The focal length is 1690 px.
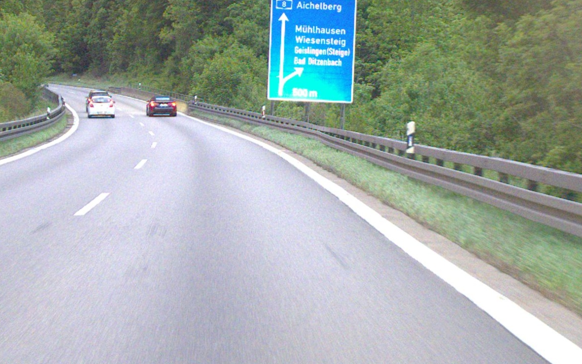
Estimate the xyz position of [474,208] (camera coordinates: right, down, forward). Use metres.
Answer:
(2.42, 0.34, 22.34)

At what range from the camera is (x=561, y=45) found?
45168 mm

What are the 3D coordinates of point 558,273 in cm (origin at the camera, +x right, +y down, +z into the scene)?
(222, 75, 1413)

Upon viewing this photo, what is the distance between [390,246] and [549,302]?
524cm

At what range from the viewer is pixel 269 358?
1054 cm

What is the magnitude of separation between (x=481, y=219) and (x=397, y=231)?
1605mm

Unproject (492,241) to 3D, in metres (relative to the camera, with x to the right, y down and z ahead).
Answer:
(2.13, 0.63, 17.92)

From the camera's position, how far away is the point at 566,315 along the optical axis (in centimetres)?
1285

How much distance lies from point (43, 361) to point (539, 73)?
36.8 m

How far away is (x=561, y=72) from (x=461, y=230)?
25.1 m

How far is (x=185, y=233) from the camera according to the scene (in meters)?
21.2

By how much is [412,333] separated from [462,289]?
263cm

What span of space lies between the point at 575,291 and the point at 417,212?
11.2 metres

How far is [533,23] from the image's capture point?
46.9 meters

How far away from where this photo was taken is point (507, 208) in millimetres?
20161

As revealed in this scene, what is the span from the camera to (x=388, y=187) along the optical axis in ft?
98.1

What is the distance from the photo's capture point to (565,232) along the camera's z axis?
1789 centimetres

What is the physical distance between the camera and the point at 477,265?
665 inches
